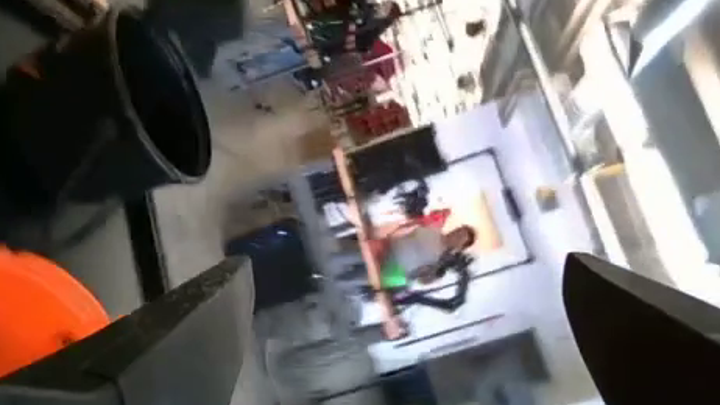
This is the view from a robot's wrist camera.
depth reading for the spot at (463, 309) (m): 3.48
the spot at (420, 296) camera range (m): 3.51
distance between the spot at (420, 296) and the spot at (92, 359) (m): 3.54
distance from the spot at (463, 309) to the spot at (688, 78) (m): 2.05
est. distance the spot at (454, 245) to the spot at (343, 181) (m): 0.95
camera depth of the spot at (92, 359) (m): 0.06
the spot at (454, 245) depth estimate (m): 3.65
